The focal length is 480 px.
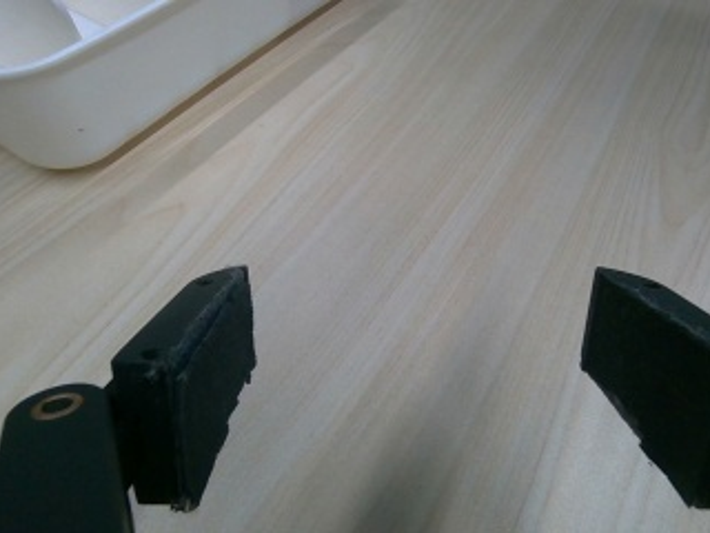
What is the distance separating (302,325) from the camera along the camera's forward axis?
16.1cm

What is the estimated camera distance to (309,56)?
9.63 inches

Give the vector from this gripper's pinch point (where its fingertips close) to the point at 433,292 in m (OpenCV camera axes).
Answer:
(0.013, 0.001, 0.056)

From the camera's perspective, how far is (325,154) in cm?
20.6

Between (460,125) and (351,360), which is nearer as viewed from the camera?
(351,360)

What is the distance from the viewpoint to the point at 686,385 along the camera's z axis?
70 mm

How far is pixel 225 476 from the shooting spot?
135mm

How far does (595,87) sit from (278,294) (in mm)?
190

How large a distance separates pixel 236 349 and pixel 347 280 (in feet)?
0.277

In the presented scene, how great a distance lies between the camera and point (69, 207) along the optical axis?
188 mm

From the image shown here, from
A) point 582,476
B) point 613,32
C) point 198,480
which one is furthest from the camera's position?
point 613,32

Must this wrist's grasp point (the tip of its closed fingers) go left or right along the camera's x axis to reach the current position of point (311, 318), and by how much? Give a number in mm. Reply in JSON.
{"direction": "left", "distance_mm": 29}

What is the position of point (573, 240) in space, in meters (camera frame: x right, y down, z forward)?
(0.084, -0.010, 0.182)

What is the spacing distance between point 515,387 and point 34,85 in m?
0.179

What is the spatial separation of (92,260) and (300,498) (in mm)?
111

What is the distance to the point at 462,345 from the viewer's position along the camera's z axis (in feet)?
0.517

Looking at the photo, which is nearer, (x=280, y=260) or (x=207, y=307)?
(x=207, y=307)

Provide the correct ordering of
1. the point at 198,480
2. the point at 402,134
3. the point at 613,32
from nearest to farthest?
the point at 198,480
the point at 402,134
the point at 613,32

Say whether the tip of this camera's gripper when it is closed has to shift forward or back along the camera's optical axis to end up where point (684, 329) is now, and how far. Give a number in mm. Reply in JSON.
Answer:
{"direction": "back", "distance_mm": 42}

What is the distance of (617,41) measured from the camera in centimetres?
25.9

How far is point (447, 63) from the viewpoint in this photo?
0.244 metres

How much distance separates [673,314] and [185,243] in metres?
0.155

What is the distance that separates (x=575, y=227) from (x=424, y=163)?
0.067 metres

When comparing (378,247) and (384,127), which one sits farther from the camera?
(384,127)

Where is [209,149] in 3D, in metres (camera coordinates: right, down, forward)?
(-0.061, -0.049, 0.207)

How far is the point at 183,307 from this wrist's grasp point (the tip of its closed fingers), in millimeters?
54

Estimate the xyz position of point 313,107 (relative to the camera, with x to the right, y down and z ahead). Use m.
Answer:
(-0.019, -0.073, 0.223)
